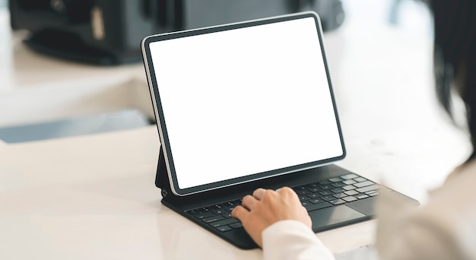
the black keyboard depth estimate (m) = 1.46
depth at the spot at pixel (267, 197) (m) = 1.37
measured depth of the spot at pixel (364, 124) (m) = 1.84
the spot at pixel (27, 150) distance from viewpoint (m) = 1.69
